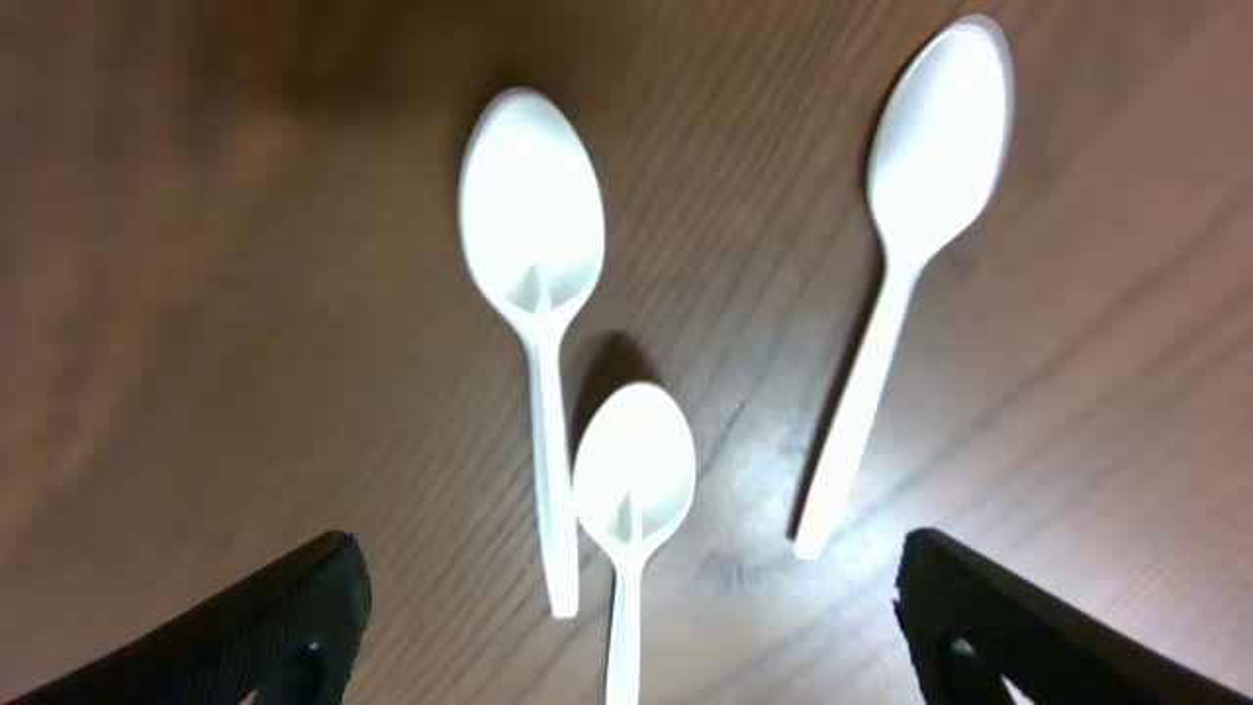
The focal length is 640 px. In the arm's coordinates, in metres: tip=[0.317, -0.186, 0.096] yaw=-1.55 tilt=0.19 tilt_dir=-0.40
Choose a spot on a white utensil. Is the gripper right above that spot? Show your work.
White utensil: at (637, 449)
Spot straight below the gripper: (595, 378)
Offset right in the image ≈ 0.013 m
Offset up in the image ≈ -0.020 m
Image right, in the arm's axes = (cos(yaw), sin(yaw)) = (cos(-1.55), sin(-1.55)) = (0.021, -1.000)
Image up, in the arm's axes = (-sin(yaw), cos(yaw)) = (1.000, 0.021)
Move = offset right * image right + offset up * image up = 0.013 * (0.021, -1.000) + (-0.020) * (1.000, 0.021) = (-0.020, -0.013) m
Target = tip + move = (0.317, -0.186) + (-0.020, -0.013) = (0.297, -0.199) m
Distance to move = sqrt((-0.020)^2 + (-0.013)^2) = 0.024 m
Lined up (within 0.02 m)? 0.024 >= 0.02, so no
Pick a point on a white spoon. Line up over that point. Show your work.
White spoon: at (942, 140)
Spot straight below the gripper: (595, 378)
Offset right in the image ≈ 0.096 m
Offset up in the image ≈ 0.071 m
Image right, in the arm's axes = (cos(yaw), sin(yaw)) = (cos(-1.55), sin(-1.55)) = (0.021, -1.000)
Image up, in the arm's axes = (-sin(yaw), cos(yaw)) = (1.000, 0.021)
Move = offset right * image right + offset up * image up = 0.096 * (0.021, -1.000) + 0.071 * (1.000, 0.021) = (0.073, -0.095) m
Target = tip + move = (0.317, -0.186) + (0.073, -0.095) = (0.390, -0.281) m
Distance to move = sqrt(0.073^2 + (-0.095)^2) = 0.120 m
Lined up to begin with (within 0.02 m)? 0.120 >= 0.02, so no
